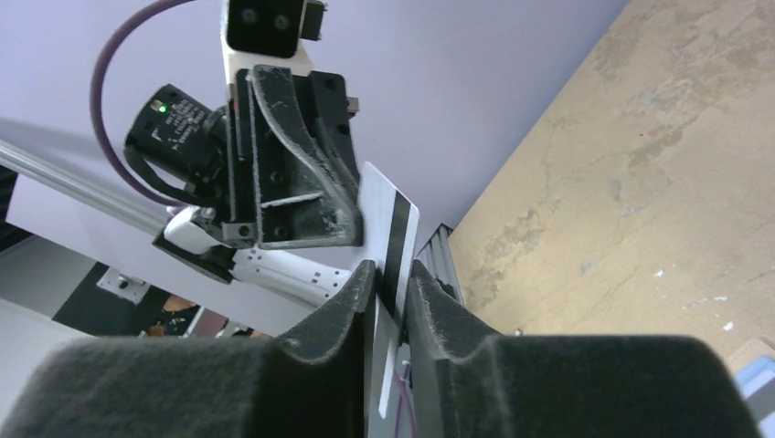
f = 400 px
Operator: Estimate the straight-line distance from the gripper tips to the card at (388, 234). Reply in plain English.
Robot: Estimated at 0.7 inches.
